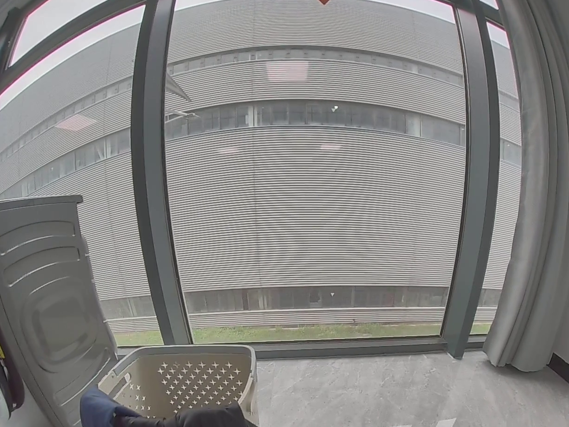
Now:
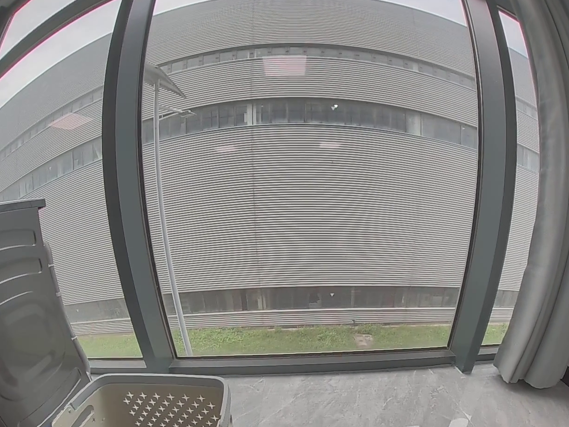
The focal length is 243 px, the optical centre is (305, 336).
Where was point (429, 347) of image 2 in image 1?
[423, 335]
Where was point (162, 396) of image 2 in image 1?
[194, 364]
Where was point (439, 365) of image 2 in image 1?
[433, 350]
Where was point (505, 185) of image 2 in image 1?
[488, 187]
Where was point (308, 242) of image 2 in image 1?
[314, 240]
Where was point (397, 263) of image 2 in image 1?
[392, 258]
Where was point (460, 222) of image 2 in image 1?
[450, 221]
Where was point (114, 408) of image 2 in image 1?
[148, 378]
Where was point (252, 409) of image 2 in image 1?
[264, 386]
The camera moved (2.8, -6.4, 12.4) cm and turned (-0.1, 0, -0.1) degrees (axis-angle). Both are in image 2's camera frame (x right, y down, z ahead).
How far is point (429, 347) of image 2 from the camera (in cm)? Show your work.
In image 1: (423, 335)
Lens distortion: too large to triangulate
Depth ≈ 120.1 cm
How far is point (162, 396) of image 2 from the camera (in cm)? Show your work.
In image 1: (194, 364)
Lens distortion: too large to triangulate
Depth ≈ 52.0 cm
